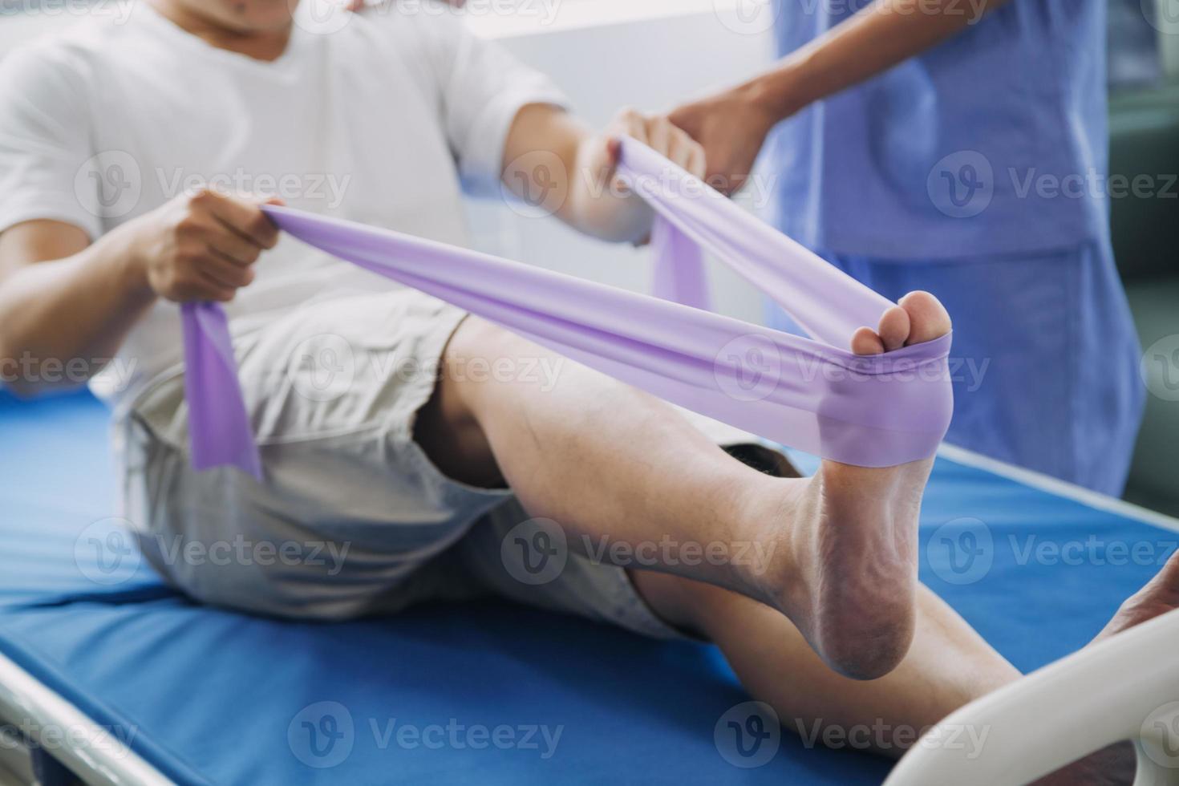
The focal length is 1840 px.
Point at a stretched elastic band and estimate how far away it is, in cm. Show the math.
Pixel: (644, 328)
Edge pixels: (184, 310), (945, 351)
Size in pixels = sqrt((945 - 184)^2 + (351 - 310)^2) = 762 px
Actual size: about 55.0 cm
Distance = focal length * actual size / size in pixels = 1840 * 55.0 / 762 = 132.8 cm
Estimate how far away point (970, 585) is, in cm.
181.2
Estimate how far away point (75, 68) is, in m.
1.819
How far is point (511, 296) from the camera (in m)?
1.395
